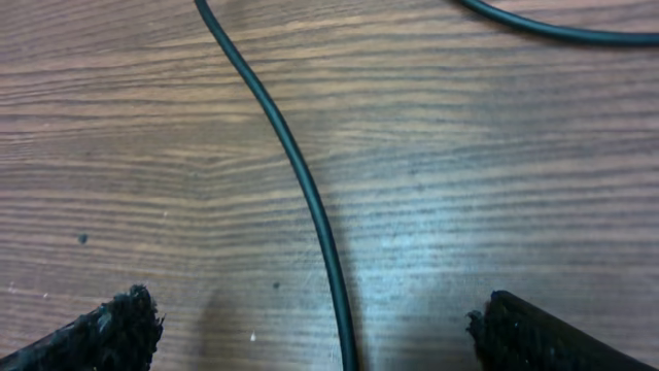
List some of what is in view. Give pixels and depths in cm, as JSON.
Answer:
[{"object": "charger", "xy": [300, 175], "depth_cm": 10.9}]

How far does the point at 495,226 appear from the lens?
4.27 inches

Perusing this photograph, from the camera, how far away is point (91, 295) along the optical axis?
13.3cm

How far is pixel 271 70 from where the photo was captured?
0.157 m

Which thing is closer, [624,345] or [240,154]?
[624,345]

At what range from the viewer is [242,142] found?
0.145 meters

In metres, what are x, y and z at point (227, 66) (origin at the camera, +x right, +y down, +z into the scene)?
(-0.049, -0.058, 0.164)

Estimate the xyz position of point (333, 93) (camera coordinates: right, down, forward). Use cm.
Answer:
(0.3, -3.9, 14.4)

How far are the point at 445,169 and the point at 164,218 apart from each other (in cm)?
11.4

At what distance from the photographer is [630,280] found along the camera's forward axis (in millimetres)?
95

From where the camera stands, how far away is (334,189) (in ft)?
0.415

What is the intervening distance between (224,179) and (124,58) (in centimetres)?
10.9

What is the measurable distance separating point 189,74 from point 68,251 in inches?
3.86

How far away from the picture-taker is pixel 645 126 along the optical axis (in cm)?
10.9

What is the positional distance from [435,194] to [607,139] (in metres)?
0.059

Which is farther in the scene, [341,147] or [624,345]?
[341,147]

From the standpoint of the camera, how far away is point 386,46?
0.147 metres
